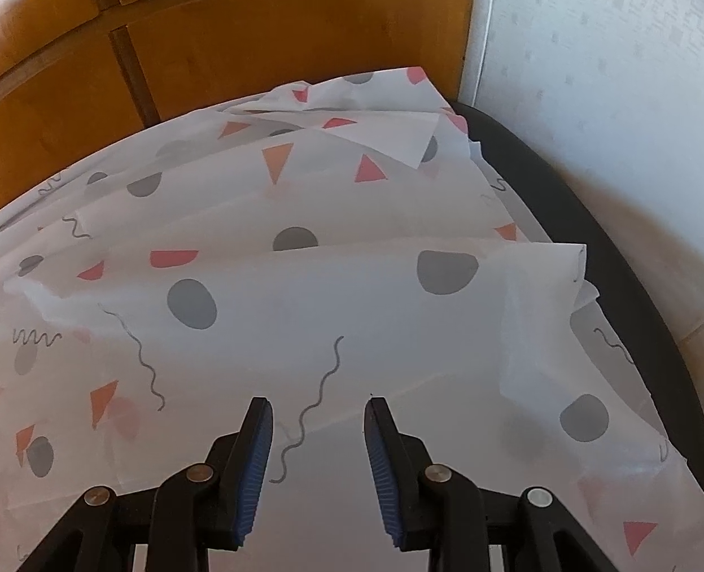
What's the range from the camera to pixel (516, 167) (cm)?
~30.1 centimeters
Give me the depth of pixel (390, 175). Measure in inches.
~10.2 inches
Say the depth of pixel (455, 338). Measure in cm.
~17.5 centimeters
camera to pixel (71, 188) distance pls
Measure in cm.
~26.2 centimeters
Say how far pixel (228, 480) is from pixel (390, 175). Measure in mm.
~239 millimeters
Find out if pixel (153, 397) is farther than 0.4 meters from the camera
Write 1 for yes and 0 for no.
0
